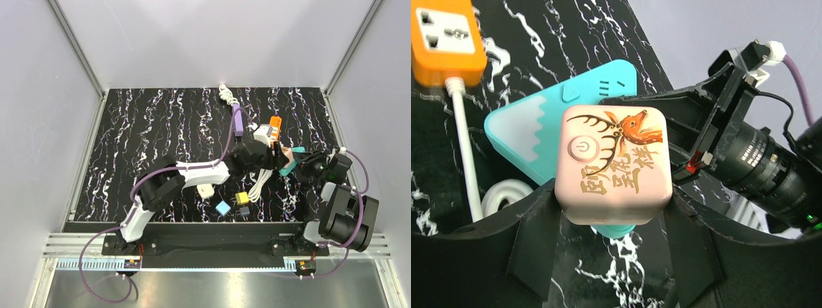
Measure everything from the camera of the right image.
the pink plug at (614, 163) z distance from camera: 0.119 meters
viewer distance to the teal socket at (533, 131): 0.183 meters
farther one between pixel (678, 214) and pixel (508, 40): pixel (508, 40)
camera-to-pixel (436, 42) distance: 0.192 meters
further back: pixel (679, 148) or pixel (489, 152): pixel (489, 152)
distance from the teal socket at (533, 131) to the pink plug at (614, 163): 0.090 meters
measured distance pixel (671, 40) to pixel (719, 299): 0.432 meters
